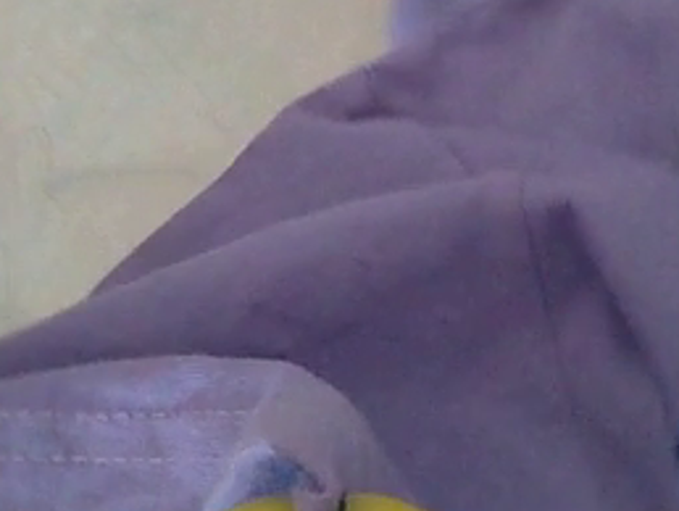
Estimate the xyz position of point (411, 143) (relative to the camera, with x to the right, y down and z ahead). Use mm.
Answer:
(17, -26, 239)

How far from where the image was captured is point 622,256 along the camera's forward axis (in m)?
0.196

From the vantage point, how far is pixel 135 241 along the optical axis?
0.386 m

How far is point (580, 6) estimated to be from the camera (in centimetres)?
23.3

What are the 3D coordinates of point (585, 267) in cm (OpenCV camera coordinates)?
(4.6, 0.2, 19.7)

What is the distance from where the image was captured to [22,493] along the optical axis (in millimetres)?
131

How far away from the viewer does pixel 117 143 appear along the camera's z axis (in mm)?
411

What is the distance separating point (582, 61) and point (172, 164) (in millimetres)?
199

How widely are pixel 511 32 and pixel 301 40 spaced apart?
14.2 cm

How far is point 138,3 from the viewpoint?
434 mm

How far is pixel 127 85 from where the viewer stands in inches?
16.49

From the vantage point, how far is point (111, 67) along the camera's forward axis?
429mm

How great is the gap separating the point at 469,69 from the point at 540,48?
1.9 cm

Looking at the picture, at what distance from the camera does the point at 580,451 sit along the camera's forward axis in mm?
188

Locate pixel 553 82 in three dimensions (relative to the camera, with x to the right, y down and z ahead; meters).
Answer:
(0.049, -0.039, 0.234)
